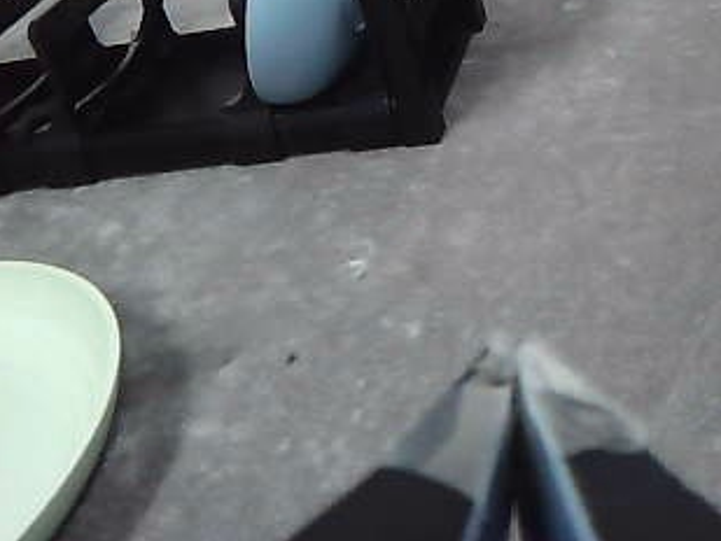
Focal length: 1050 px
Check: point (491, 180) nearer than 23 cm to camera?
no
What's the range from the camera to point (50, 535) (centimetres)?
It's 31.6 cm away.
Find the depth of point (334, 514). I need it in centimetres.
Roughly 9.2 cm.
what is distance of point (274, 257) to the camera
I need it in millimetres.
Approximately 408 mm.
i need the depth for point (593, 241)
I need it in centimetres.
Close to 35.2 cm.
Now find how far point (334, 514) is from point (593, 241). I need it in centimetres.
~27.4 cm
